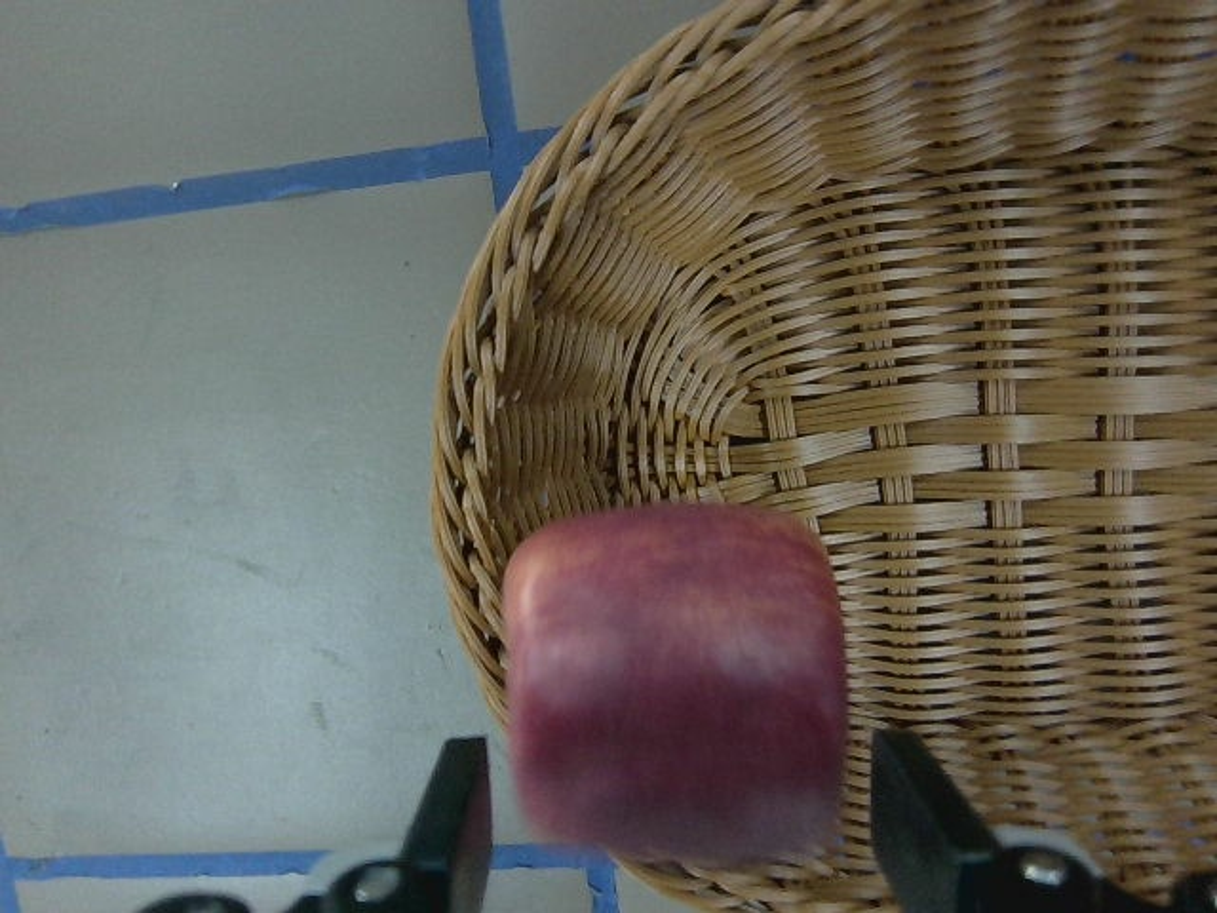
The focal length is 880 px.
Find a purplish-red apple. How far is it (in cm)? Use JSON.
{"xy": [676, 678], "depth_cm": 17.5}
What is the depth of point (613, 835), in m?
0.182
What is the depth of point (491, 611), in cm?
22.3
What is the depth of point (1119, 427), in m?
0.250
